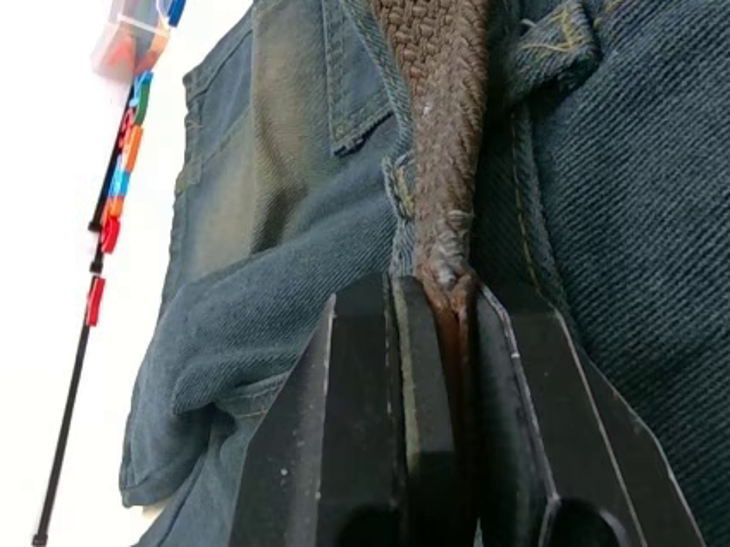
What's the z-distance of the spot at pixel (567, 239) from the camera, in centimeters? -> 10.2 centimeters
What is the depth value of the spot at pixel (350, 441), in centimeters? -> 6.1 centimeters
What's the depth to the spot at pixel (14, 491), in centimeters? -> 55.8 centimeters
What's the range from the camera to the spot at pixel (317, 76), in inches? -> 9.6 inches
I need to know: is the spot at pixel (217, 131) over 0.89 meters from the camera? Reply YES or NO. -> NO
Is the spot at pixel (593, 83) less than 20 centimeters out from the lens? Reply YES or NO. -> YES
